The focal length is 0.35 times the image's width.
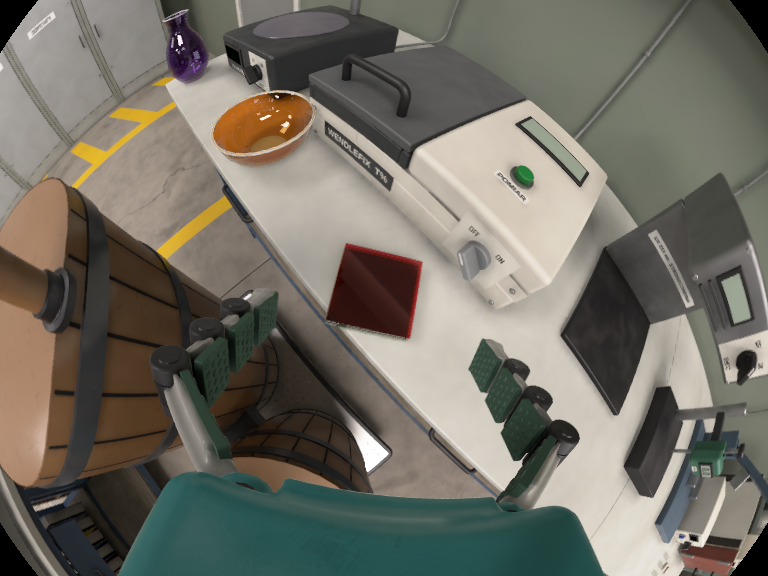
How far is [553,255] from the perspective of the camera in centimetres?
22.9

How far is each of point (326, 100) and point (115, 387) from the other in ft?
1.318

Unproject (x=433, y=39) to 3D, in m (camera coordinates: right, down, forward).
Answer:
(0.149, -0.748, 0.564)

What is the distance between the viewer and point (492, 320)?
318 mm

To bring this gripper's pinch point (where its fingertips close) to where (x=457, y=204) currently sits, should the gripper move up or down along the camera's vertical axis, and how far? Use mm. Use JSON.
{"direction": "up", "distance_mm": 108}

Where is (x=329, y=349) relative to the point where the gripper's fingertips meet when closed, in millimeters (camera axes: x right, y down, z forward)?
(-226, 233, 956)

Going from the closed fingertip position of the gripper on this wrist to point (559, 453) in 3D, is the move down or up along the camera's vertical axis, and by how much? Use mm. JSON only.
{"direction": "down", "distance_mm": 36}

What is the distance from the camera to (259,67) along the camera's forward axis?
32.8 cm

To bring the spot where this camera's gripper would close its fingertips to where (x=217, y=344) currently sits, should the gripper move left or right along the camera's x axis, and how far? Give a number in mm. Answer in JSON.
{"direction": "left", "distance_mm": 57}

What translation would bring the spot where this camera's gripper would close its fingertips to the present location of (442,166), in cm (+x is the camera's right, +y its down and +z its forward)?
(5.9, -14.3, 9.3)

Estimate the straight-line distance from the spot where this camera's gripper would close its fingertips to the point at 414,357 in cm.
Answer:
15.6

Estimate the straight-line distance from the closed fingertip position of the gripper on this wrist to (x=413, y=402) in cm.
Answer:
16.6

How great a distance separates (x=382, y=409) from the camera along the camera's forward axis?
3.476 feet

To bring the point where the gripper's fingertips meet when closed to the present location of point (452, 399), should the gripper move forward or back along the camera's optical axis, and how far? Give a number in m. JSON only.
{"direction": "forward", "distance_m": 0.134}

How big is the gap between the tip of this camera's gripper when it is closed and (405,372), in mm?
154

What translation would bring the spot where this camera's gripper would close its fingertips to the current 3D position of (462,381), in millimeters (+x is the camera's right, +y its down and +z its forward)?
(93, 82, 142)

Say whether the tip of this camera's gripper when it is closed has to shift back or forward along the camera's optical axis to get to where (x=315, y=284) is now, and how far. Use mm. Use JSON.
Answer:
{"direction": "forward", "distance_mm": 151}

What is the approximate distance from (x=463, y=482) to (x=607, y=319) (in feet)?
3.519

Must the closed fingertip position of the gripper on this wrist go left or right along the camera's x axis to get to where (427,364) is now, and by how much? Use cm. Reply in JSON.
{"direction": "right", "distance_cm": 5.1}

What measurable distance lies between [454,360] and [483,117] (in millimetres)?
306
